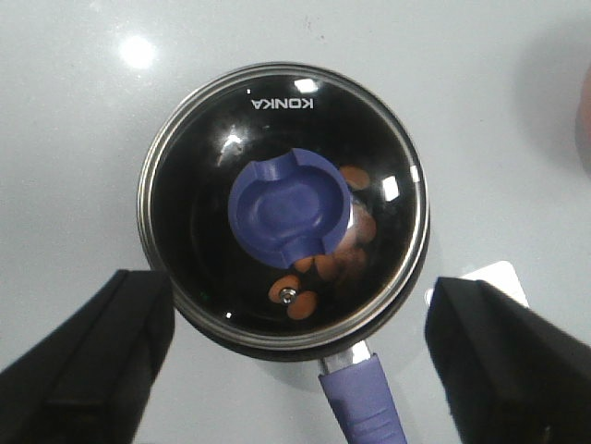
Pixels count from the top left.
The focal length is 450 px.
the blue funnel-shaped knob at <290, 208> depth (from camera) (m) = 0.23
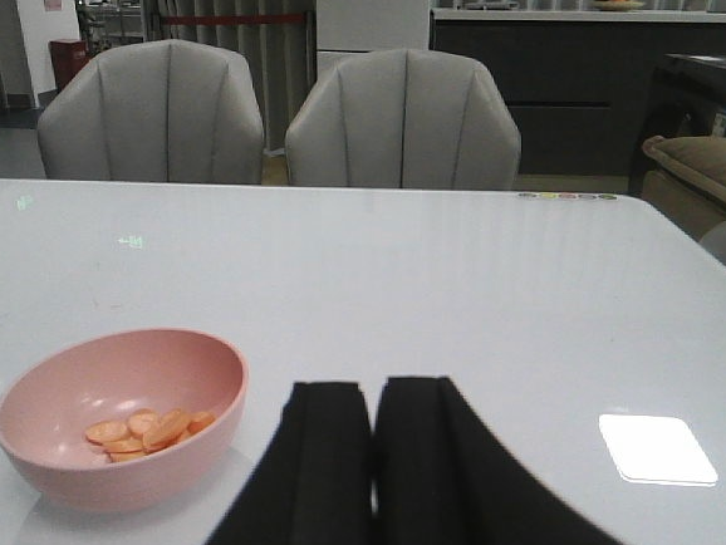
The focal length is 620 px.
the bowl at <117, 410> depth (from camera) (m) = 0.39
